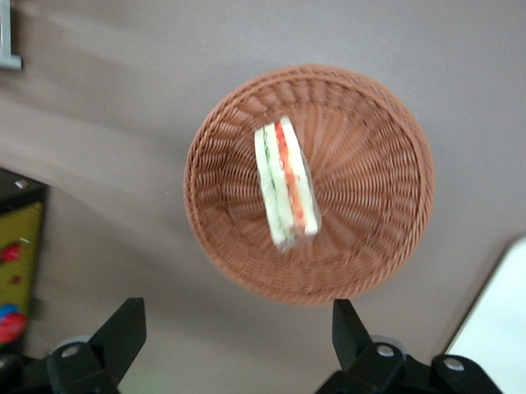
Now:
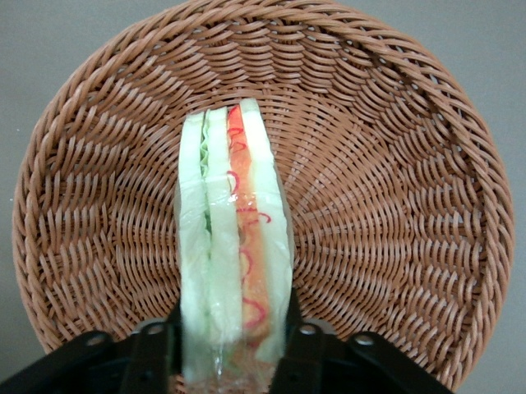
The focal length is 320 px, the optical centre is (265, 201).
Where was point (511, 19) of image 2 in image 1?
[425, 33]
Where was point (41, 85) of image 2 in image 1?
[171, 129]
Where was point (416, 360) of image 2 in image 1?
[397, 234]
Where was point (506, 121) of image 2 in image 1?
[434, 92]
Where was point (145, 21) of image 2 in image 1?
[230, 94]
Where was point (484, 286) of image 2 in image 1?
[421, 188]
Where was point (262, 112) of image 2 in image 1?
[292, 121]
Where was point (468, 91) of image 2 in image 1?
[408, 80]
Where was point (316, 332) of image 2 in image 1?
on the gripper
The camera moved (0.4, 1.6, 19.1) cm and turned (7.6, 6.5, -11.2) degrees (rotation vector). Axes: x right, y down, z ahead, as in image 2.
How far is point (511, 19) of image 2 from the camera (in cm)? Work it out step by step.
In image 1: (425, 33)
Lens distortion: small
Corrected for the turn = (425, 33) rotated by (-7.6, -6.5, 11.2) degrees = (398, 117)
Disparity in x = 398 - 511 = -113 px
Pixels from centre = 398 - 265 = 133 px
Depth = (focal length × move right - pixels from centre × move ahead) / disparity = (320 × 0.4 - 133 × 19.1) / (-113) = (128 - 2540.3) / (-113) = -2412.3 / (-113) = 21.3 cm
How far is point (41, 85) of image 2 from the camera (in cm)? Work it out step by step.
In image 1: (171, 129)
Lens distortion: small
Corrected for the turn = (171, 129) rotated by (-7.6, -6.5, 11.2) degrees = (145, 150)
Disparity in x = 145 - 41 = 104 px
Pixels from centre = 145 - 265 = -120 px
Depth = (focal length × move right - pixels from centre × move ahead) / disparity = (320 × 0.4 - (-120) × 19.1) / 104 = (128 - (-2292)) / 104 = 2420 / 104 = 23.3 cm
